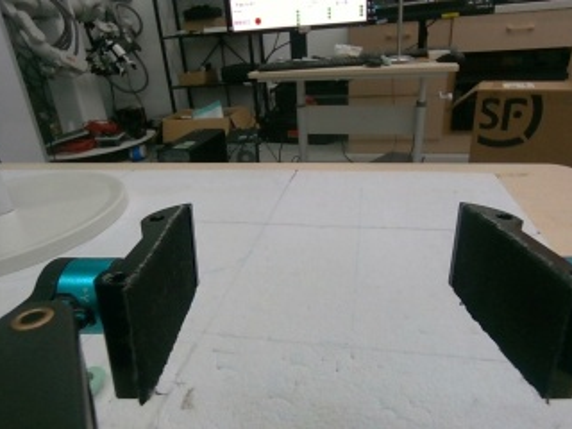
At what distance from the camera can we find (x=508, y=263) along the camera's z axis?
82 millimetres

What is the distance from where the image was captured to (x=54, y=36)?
267.4 cm

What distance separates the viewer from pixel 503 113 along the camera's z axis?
1437mm

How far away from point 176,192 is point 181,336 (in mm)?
214

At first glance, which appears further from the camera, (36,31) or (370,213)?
(36,31)

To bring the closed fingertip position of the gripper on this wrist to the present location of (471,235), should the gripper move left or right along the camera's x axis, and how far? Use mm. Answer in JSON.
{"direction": "right", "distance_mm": 37}

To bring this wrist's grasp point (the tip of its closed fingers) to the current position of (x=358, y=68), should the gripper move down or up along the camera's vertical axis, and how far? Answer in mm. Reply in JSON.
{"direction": "up", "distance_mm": 550}

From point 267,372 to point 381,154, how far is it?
8.441 ft

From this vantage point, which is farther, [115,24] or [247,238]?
[115,24]

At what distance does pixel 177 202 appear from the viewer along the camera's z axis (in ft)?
1.19

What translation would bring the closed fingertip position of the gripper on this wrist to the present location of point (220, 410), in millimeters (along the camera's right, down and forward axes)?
(-35, 73, 45)

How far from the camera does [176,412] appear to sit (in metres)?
0.16

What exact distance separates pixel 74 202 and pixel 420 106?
5.706ft

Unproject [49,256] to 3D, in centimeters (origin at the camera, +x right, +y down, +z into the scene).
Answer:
(-17.2, 3.0, 28.0)

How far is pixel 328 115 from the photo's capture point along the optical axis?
79.01 inches

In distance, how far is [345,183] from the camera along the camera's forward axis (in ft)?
1.24

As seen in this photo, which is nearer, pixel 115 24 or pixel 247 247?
pixel 247 247

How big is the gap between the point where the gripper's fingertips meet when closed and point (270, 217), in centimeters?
20.9

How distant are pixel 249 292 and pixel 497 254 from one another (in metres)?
0.16

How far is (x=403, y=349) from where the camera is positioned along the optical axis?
0.18 meters

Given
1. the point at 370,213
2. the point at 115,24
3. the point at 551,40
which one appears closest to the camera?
the point at 370,213

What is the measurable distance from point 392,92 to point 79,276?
2.51 meters

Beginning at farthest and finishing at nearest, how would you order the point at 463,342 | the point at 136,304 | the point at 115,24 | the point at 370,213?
the point at 115,24
the point at 370,213
the point at 463,342
the point at 136,304

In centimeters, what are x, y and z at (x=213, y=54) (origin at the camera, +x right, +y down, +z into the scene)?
(-60.7, -134.3, 324.8)

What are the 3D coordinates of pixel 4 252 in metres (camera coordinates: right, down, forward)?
(-0.197, 0.027, 0.270)

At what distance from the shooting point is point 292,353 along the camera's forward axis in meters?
0.18

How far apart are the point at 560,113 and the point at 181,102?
282.9 cm
